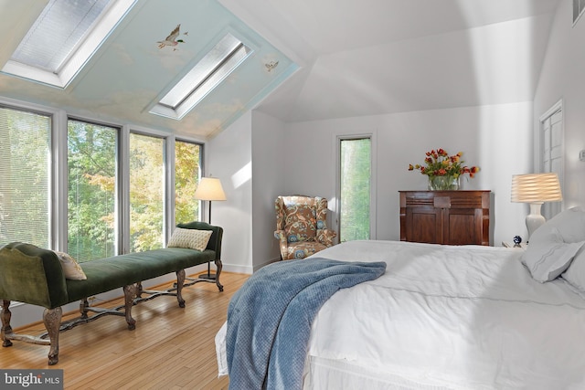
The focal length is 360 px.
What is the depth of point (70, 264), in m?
2.66
